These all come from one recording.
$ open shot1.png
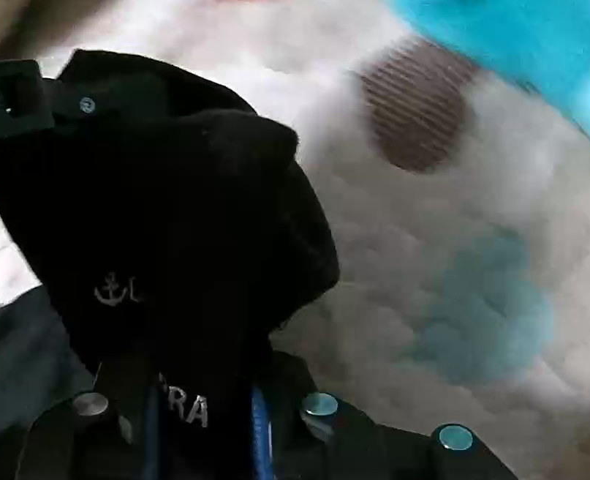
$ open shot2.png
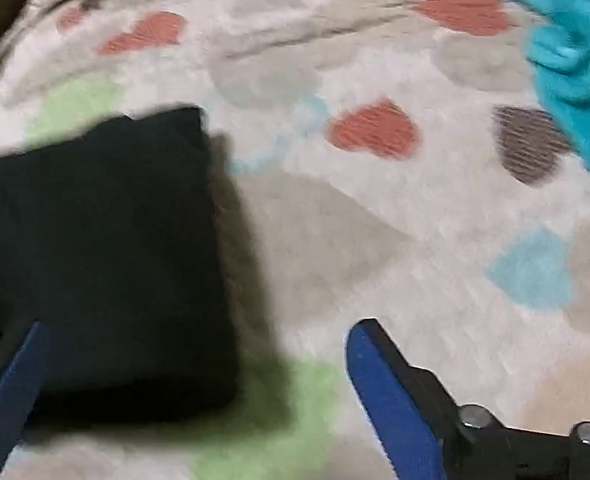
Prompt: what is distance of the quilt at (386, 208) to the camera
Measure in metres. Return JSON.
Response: {"answer_m": 0.264}

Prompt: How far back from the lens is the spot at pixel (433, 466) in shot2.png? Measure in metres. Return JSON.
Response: {"answer_m": 0.072}

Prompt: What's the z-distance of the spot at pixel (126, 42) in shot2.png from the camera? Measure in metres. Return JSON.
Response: {"answer_m": 0.386}

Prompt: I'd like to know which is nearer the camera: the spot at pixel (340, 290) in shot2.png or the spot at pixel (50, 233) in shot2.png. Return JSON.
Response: {"answer": "spot at pixel (50, 233) in shot2.png"}

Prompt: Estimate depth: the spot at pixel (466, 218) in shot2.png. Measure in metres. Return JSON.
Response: {"answer_m": 0.254}

